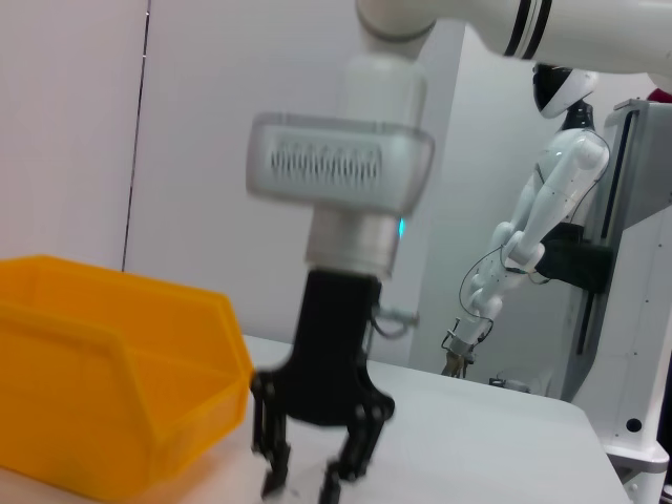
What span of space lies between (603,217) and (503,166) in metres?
0.428

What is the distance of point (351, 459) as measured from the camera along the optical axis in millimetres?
389

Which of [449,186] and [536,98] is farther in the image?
[449,186]

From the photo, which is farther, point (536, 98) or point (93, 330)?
point (536, 98)

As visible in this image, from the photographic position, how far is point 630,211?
1831 mm

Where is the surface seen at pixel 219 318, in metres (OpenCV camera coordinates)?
(-0.085, 0.050, 0.499)

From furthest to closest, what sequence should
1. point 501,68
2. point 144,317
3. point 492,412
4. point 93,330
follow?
1. point 501,68
2. point 492,412
3. point 144,317
4. point 93,330

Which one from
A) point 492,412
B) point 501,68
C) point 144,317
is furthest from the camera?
point 501,68

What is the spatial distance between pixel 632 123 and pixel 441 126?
1.322m

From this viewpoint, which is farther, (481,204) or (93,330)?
(481,204)

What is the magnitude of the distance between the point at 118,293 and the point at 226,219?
12.58 inches

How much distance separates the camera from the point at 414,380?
0.739 m

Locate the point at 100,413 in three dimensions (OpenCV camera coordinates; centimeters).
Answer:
(-14.0, 9.7, 39.4)

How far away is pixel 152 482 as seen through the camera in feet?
1.278

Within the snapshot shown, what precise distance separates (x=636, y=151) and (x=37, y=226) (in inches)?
65.86

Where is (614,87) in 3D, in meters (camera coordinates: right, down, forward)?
(0.974, -0.570, 2.204)

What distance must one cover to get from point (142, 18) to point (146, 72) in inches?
2.56

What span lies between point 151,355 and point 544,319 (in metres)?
1.897

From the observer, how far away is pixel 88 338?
386mm

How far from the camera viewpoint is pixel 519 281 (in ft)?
6.000

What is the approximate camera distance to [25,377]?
409mm

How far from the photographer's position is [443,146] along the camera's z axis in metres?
0.780

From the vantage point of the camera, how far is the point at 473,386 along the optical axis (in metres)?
0.746
